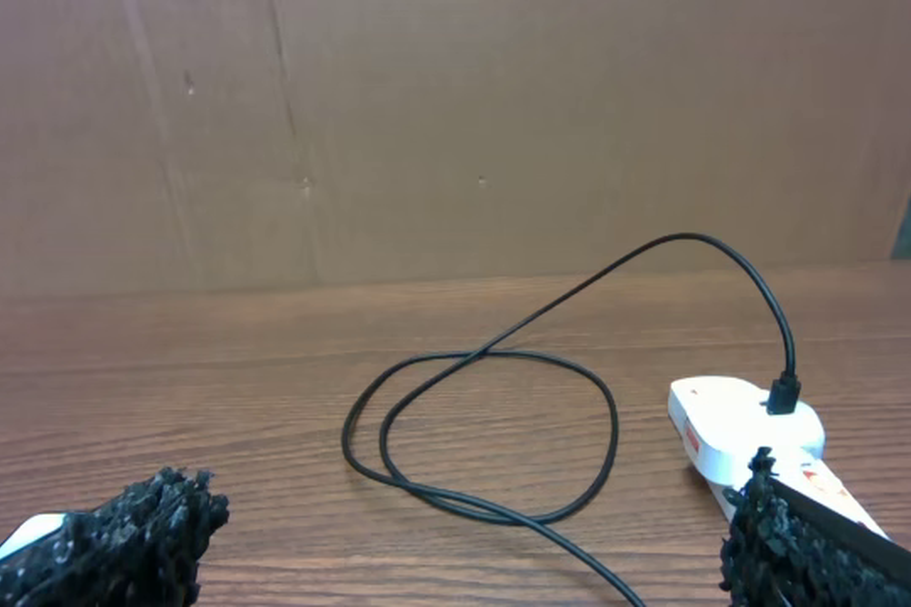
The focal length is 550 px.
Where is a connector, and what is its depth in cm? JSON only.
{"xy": [785, 393], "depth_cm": 29.4}
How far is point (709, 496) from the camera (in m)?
0.327
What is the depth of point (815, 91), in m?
0.556
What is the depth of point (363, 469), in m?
0.354
